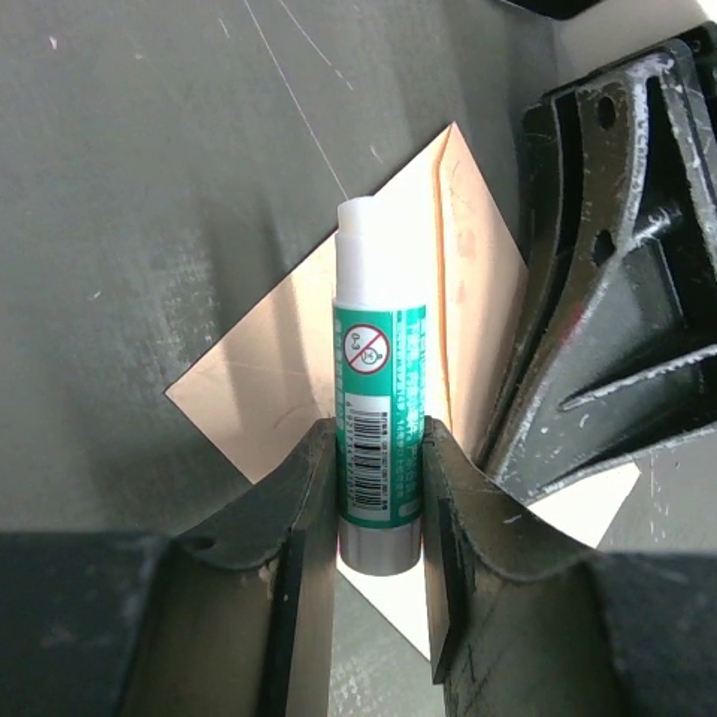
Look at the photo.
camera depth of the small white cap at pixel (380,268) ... 0.11 m
